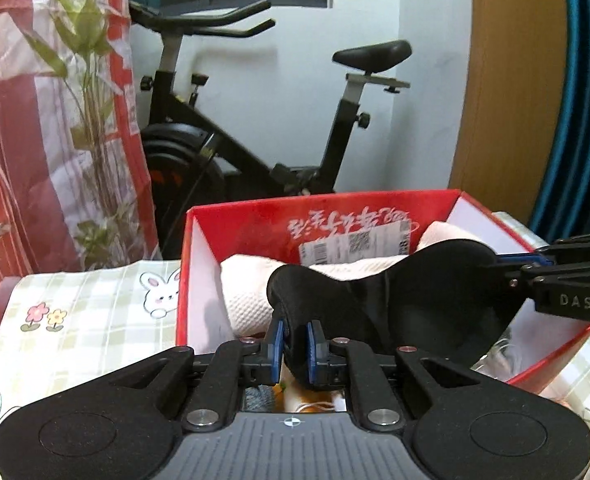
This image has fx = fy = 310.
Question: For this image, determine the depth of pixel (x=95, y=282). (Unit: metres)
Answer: about 0.371 metres

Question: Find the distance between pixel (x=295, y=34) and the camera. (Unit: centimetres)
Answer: about 99.5 centimetres

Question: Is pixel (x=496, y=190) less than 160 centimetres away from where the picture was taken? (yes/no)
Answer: yes

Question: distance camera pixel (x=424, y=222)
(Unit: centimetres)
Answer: about 34.0 centimetres

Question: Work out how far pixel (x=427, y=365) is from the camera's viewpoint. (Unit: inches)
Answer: about 3.3 inches

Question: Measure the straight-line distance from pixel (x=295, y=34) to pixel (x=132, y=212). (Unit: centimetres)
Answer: about 87.3 centimetres

